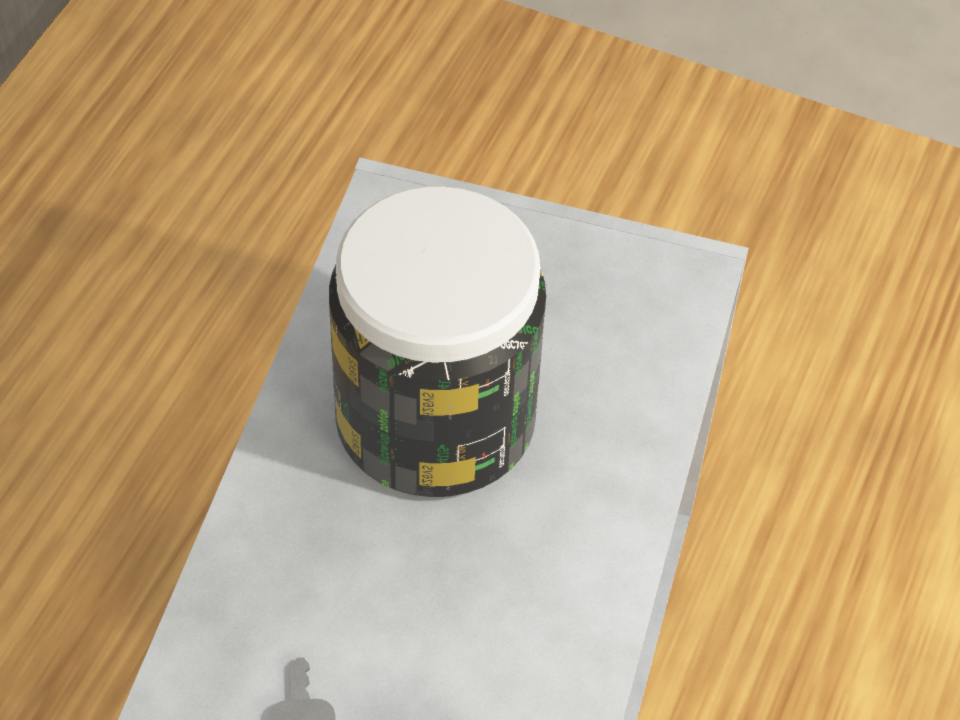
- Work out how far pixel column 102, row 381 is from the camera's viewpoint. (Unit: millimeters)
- 1149 millimetres.
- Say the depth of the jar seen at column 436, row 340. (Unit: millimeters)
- 747 millimetres.
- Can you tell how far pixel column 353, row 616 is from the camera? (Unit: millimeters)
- 800 millimetres.
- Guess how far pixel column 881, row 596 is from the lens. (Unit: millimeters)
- 1079 millimetres.
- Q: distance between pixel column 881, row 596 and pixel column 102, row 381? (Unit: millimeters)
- 458 millimetres.
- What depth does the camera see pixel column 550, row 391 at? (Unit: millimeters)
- 868 millimetres.
